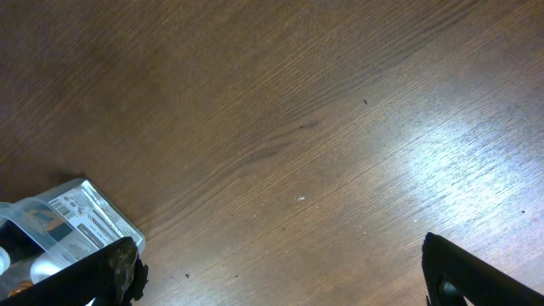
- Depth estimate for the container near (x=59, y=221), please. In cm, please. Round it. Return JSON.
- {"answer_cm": 25}
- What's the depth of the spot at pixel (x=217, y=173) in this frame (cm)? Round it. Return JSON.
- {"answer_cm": 31}
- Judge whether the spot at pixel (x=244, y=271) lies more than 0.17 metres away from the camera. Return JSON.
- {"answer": true}
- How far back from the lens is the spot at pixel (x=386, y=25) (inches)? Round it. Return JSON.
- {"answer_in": 10}
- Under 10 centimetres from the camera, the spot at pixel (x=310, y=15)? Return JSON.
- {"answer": false}
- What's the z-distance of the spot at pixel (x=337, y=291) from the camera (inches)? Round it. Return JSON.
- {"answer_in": 14}
